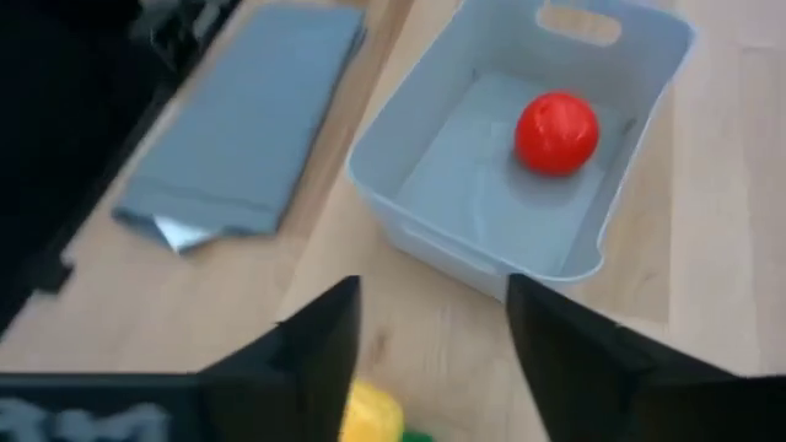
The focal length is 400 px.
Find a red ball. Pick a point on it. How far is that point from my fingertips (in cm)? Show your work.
Where the fingertips would meet: at (435, 290), depth: about 10.9 cm
Red ball: at (558, 128), depth: about 24.8 cm
Ahead = object depth - fingertip depth = 24.8 - 10.9 = 13.9 cm
Right of the fingertips: about 9.0 cm
Down from the fingertips: about -7.7 cm
Total distance = sqrt(ahead^2 + right^2 + down^2) = sqrt(13.9^2 + 9.0^2 + (-7.7)^2) = 18.3 cm
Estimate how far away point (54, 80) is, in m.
0.35
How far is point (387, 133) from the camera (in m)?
0.24
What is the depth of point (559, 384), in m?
0.08
